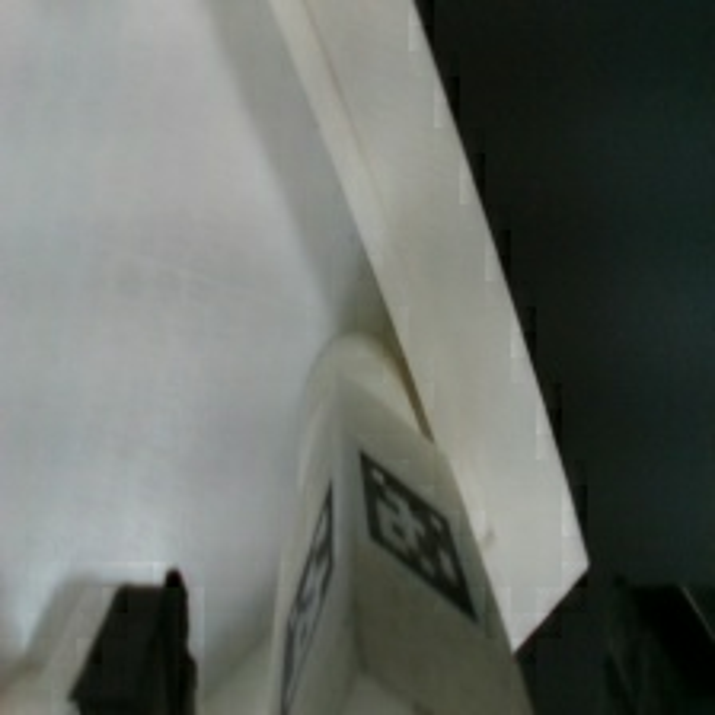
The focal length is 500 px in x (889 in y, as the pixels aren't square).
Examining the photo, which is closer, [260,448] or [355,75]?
[355,75]

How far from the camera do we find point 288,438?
0.505 feet

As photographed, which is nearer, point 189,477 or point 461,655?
point 461,655

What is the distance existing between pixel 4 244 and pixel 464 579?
0.433 ft

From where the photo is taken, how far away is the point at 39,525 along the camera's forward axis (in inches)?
5.94

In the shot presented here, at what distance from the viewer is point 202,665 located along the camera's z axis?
0.162 meters

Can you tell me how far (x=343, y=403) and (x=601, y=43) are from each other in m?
0.102

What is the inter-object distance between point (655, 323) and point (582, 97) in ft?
0.158

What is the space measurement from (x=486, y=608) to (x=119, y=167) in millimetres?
114

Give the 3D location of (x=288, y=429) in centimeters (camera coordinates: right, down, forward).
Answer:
(-2.2, 1.3, 15.3)

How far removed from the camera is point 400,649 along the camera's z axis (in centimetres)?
6.6

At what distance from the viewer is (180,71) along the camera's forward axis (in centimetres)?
13.6

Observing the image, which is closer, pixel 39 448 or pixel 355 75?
pixel 355 75

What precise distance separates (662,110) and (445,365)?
0.084m

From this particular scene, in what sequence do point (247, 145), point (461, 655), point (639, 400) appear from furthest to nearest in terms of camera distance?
point (639, 400) → point (247, 145) → point (461, 655)

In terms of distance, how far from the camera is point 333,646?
68 millimetres

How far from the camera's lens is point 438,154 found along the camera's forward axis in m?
0.119

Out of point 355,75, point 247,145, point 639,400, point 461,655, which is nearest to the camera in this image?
point 461,655

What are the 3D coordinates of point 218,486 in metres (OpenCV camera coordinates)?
(-0.044, 0.023, 0.154)

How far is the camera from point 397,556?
0.266 feet

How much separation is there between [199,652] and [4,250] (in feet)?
0.284

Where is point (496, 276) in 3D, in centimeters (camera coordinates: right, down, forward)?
(3.3, -1.1, 12.4)

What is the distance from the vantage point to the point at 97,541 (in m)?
0.153
